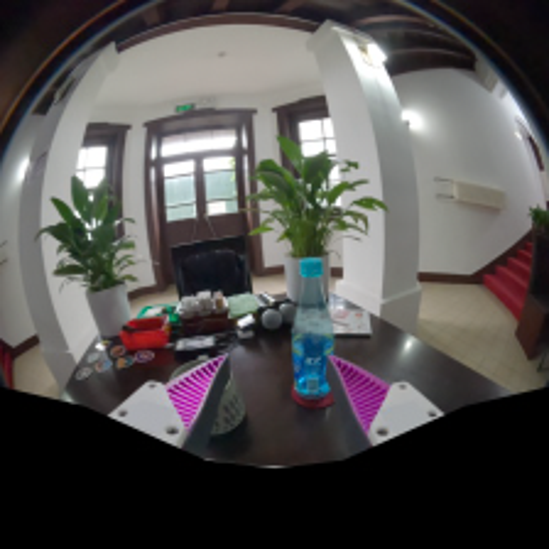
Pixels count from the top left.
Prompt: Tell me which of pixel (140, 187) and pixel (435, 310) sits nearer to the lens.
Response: Pixel (435, 310), by the look of it.

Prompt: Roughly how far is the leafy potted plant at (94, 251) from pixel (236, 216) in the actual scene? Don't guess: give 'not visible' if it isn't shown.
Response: About 330 cm, straight-line.

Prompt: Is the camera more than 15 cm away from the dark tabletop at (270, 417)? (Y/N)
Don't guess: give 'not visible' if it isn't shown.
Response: Y.

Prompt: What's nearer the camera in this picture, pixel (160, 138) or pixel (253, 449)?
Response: Pixel (253, 449) sits closer.

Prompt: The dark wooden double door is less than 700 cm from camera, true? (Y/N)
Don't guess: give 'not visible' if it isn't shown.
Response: Y.

